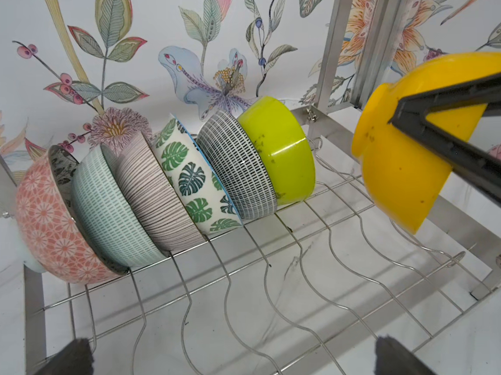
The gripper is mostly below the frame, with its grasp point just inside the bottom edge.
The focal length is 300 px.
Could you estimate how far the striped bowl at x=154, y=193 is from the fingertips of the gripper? 15.2 cm
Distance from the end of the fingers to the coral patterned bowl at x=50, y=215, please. 16.4 cm
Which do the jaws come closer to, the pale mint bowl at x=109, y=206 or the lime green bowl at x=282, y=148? the pale mint bowl
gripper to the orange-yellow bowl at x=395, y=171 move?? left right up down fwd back 9.8 cm right, then 1.9 cm up, then 9.8 cm forward
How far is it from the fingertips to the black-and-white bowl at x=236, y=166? 17.6 cm
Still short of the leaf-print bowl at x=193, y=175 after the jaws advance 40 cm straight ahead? no
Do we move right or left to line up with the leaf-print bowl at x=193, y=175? left
